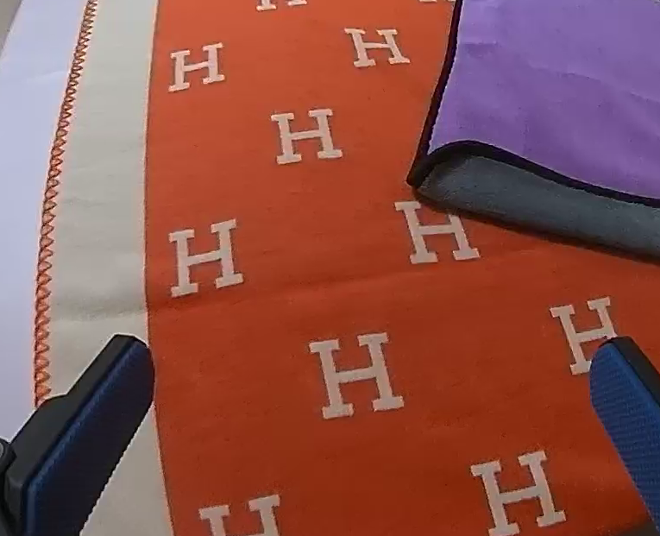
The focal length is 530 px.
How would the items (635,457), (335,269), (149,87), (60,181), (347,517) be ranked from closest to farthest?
(635,457) → (347,517) → (335,269) → (60,181) → (149,87)

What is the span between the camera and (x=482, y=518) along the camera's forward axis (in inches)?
10.39

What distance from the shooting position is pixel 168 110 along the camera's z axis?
1.262ft

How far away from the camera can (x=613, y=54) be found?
40.7cm

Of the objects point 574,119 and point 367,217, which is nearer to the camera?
point 367,217

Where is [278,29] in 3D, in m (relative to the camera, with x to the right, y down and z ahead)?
(-0.047, -0.202, 0.421)

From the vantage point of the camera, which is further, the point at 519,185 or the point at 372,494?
the point at 519,185

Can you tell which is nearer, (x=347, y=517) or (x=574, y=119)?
(x=347, y=517)

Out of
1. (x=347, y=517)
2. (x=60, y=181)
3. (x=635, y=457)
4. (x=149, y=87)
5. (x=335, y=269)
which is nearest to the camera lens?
(x=635, y=457)

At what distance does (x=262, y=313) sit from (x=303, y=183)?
0.314ft

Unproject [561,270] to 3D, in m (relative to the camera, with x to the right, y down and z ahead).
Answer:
(0.151, 0.005, 0.326)

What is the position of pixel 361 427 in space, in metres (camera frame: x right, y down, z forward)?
(0.016, 0.090, 0.288)

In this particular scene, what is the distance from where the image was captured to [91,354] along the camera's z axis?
30.4 centimetres

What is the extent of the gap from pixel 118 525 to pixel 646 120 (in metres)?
0.48

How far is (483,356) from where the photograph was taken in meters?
0.30

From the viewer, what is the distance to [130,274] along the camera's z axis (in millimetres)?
327

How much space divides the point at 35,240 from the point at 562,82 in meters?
0.43

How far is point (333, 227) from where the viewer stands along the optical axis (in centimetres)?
34.1

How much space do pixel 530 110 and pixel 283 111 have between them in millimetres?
189

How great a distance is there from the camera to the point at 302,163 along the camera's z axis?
36.2cm

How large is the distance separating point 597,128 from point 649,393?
1.128 feet

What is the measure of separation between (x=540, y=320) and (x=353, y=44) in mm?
267

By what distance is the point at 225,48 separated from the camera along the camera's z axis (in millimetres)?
412
